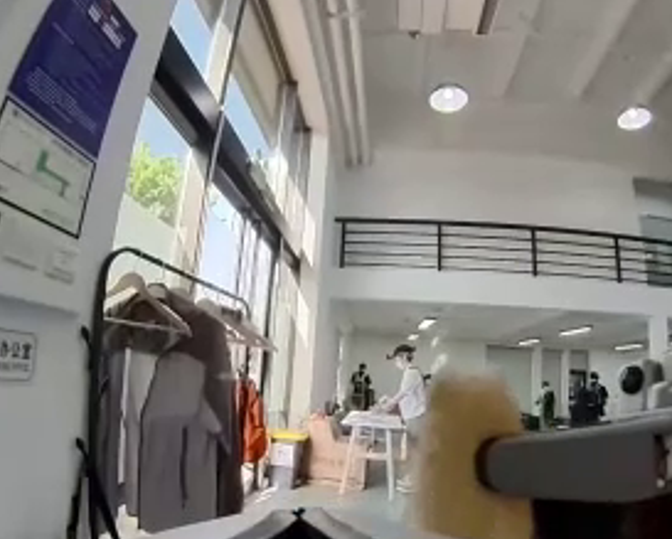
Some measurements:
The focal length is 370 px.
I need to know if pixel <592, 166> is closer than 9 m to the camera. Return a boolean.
True
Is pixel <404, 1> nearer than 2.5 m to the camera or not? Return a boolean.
False
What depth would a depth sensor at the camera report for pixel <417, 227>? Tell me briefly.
5.40 m.
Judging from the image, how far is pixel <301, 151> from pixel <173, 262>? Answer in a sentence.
I get 3.32 m.
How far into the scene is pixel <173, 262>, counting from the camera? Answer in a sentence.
That's 1.88 m.
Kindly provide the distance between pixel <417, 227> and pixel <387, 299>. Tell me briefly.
roughly 1.14 m
